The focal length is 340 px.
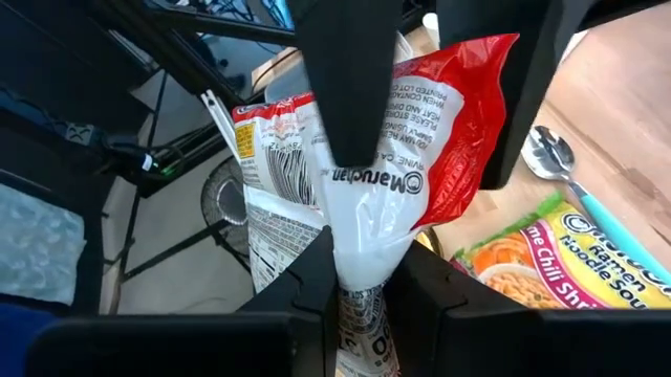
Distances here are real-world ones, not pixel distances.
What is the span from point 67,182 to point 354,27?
308.0 centimetres

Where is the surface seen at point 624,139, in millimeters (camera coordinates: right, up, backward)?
(258, 41, -299)

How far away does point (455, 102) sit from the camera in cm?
8.0

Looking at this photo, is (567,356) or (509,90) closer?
(567,356)

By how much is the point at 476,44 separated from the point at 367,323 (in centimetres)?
7.0

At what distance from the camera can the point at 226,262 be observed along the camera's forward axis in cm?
166.3

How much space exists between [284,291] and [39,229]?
2.603 meters

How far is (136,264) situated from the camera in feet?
6.789

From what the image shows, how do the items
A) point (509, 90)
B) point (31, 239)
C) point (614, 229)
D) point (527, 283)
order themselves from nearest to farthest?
point (509, 90)
point (527, 283)
point (614, 229)
point (31, 239)

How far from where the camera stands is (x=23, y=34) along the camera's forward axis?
243.0 cm

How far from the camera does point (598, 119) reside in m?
0.319

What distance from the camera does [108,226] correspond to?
2.485 m

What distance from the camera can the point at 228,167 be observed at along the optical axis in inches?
44.04

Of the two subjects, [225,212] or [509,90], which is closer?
[509,90]

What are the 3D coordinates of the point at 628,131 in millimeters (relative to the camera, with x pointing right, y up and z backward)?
(263, 48, -301)

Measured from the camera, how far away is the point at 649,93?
30.8 cm

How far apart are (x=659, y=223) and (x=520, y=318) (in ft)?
1.033
